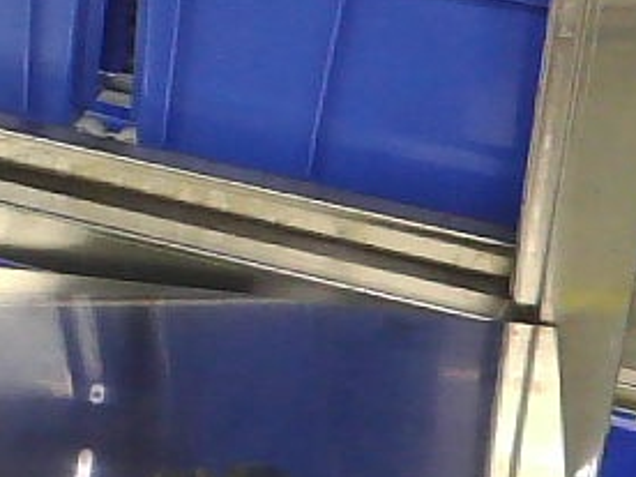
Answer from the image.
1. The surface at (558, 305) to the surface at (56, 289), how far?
29.0 cm
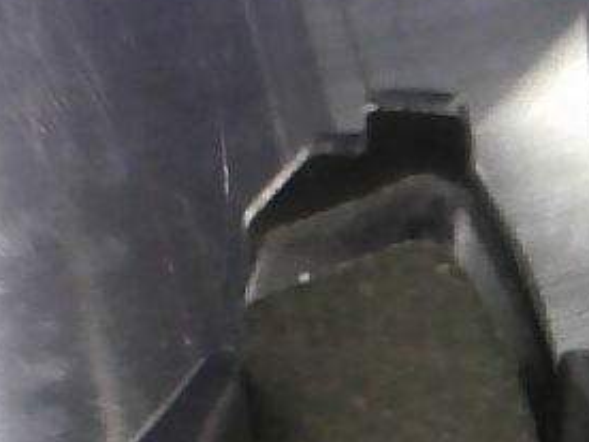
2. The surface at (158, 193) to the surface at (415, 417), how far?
14.0 cm
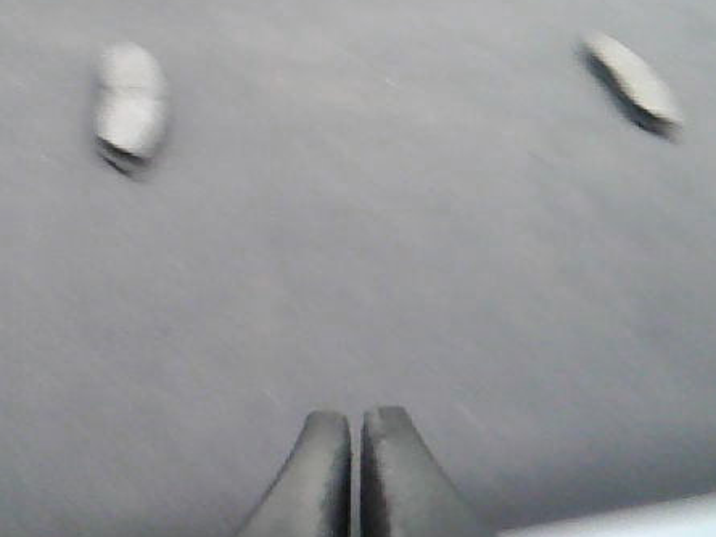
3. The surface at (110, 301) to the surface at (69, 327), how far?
2.4 cm
